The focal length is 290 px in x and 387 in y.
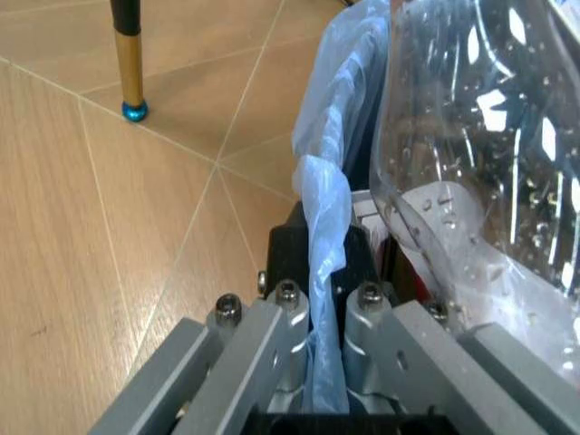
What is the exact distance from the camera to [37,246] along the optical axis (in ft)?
1.061

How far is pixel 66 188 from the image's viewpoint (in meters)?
0.352

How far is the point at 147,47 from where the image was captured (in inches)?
17.90

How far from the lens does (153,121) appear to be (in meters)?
0.409

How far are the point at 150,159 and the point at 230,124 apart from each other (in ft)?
0.383

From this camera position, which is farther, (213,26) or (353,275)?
(213,26)

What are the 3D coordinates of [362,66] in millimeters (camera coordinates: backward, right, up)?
(-125, 32, 49)

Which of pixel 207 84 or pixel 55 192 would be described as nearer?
pixel 55 192

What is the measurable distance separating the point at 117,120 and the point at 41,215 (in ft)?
0.420

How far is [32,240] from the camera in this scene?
324 mm

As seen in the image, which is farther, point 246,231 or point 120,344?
point 246,231

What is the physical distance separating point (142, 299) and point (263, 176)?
0.191 meters

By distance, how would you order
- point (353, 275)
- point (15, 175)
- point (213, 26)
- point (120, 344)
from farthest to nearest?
point (213, 26) > point (15, 175) > point (120, 344) > point (353, 275)

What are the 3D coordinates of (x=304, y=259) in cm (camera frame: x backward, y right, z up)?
(-10.3, 0.6, -1.1)

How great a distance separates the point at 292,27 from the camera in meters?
0.537

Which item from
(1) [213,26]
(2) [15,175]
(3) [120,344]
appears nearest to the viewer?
(3) [120,344]

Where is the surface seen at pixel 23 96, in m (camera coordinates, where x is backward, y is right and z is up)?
(-0.383, -0.350, 0.121)

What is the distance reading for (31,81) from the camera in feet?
1.289

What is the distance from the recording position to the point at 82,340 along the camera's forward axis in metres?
0.301

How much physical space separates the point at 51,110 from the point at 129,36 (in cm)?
15.4

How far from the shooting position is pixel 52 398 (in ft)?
0.915

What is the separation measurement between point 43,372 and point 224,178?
0.247 m

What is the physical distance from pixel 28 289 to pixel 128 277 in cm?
9.6
